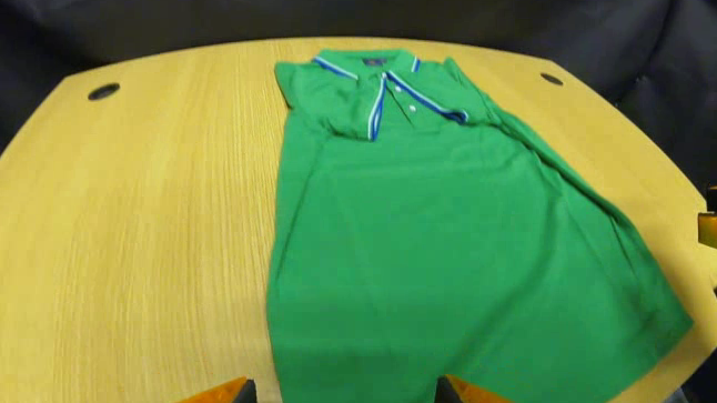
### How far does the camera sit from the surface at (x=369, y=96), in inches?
16.6 inches.

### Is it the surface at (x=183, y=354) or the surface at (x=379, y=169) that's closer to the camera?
The surface at (x=183, y=354).

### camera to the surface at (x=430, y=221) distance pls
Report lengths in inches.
11.2 inches.

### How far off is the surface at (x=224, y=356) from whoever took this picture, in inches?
7.3 inches.

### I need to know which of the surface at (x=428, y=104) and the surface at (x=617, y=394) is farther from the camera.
The surface at (x=428, y=104).

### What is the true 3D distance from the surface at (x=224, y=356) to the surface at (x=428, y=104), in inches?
15.1 inches.

